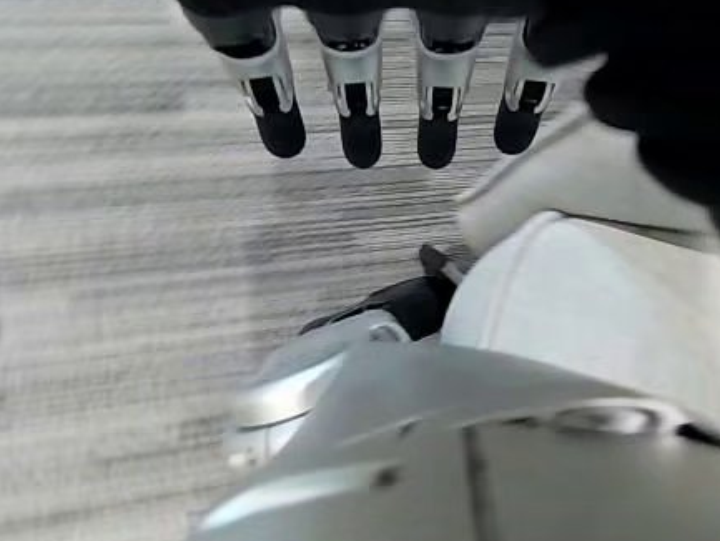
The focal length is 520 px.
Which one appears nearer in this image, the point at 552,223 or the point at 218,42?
the point at 218,42

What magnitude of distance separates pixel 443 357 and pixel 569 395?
0.065m

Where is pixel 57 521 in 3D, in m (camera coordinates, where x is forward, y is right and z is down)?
(0.554, -0.291, 0.245)

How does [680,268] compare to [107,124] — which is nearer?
[680,268]

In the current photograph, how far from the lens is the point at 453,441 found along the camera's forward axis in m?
0.119

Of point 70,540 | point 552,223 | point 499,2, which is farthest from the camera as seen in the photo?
point 70,540

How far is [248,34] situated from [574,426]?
115mm

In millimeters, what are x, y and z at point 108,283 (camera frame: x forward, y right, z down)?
(576, -252, 14)

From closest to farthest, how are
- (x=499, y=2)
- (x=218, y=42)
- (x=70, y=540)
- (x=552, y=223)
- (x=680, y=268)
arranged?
(x=499, y=2) → (x=218, y=42) → (x=680, y=268) → (x=552, y=223) → (x=70, y=540)

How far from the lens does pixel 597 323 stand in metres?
0.237

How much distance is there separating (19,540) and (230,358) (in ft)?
0.832

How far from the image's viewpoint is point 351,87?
17.8cm

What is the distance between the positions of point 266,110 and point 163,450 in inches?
19.23

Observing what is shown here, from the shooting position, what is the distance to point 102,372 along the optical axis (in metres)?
0.568

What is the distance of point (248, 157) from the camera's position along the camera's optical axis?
0.591m

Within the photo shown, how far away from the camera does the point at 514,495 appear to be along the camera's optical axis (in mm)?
100

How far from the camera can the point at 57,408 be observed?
22.16 inches

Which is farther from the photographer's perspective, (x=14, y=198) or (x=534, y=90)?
(x=14, y=198)

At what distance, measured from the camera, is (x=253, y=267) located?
1.914ft

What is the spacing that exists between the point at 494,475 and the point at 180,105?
1.883ft

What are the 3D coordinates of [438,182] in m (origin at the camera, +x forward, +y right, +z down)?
(0.601, 0.091, -0.103)

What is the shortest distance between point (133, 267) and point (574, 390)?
530mm

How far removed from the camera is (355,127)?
0.200m
